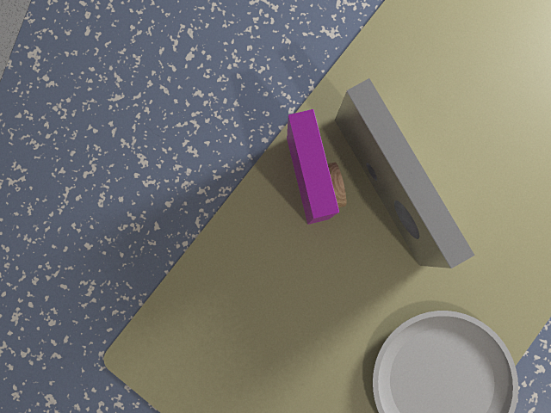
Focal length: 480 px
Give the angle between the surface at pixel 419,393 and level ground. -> 0°
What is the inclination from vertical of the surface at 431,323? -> 65°
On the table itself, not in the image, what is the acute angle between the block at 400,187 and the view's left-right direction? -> 61°
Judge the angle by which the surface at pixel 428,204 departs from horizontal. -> 0°
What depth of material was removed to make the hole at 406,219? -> 0.8 cm
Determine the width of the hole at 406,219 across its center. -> 3.8 cm
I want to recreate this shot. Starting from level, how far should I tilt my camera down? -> 84°
